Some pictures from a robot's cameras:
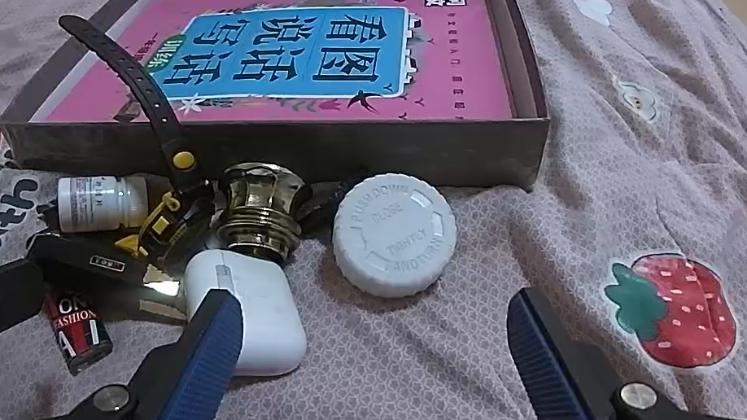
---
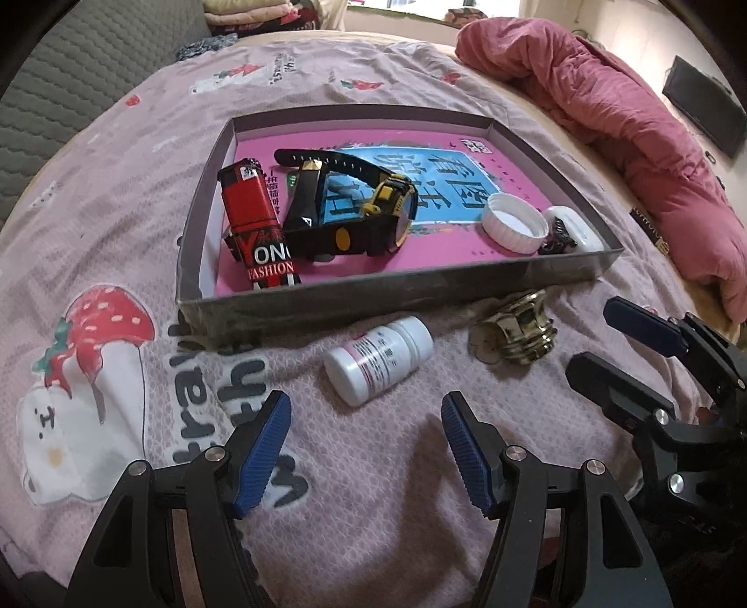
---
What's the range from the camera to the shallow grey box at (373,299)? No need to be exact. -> 13 cm
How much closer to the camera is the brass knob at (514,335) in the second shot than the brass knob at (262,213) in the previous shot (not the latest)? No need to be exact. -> 6 cm
